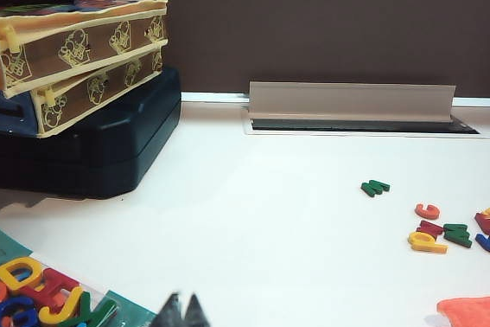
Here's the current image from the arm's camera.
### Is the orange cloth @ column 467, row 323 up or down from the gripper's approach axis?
Down

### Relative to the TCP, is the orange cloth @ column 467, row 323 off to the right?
Yes

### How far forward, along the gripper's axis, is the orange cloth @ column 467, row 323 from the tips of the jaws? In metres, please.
Approximately 0.120 m

